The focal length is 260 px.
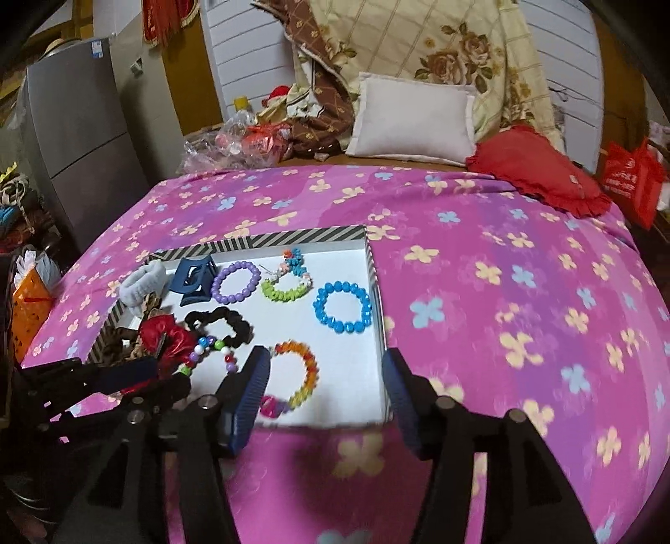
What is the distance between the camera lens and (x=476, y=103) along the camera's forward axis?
1.959 feet

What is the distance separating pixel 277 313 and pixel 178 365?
121 mm

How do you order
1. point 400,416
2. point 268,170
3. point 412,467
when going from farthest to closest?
point 268,170
point 412,467
point 400,416

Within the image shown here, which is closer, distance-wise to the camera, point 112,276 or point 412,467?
point 412,467

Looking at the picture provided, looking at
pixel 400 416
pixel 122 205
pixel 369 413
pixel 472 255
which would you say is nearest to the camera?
pixel 400 416

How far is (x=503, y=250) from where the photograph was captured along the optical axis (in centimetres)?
28.6

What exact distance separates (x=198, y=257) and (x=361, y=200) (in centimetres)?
26.4

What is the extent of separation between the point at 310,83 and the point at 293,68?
246 millimetres

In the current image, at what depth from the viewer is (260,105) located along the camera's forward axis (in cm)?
93.2

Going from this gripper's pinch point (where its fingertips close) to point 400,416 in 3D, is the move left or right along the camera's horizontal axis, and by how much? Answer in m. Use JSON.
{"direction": "right", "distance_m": 0.028}

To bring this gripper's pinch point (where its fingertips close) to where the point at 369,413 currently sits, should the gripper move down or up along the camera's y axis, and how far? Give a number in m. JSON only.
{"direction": "down", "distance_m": 0.060}

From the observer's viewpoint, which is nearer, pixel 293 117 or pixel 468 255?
pixel 468 255

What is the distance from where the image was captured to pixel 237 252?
1.090ft

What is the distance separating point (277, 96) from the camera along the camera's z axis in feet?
2.678

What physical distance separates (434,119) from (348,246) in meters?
0.633

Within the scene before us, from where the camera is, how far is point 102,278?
0.397m

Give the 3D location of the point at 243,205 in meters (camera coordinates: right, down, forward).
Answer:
(-0.165, -0.168, 0.492)

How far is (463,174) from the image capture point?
44.0cm

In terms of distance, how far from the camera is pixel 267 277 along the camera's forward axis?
0.307 metres

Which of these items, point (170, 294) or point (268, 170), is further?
point (268, 170)

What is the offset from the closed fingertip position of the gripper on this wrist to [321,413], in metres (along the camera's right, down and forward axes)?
(-0.003, 0.062, 0.054)

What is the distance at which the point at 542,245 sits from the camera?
0.283 m

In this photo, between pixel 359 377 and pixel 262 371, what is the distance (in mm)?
118

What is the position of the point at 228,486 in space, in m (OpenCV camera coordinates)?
(-0.073, 0.154, 0.142)

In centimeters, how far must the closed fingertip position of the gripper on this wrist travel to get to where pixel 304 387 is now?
8.4

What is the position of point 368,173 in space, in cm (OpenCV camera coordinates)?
(9.7, -24.6, 51.0)

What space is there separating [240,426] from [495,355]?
219 mm
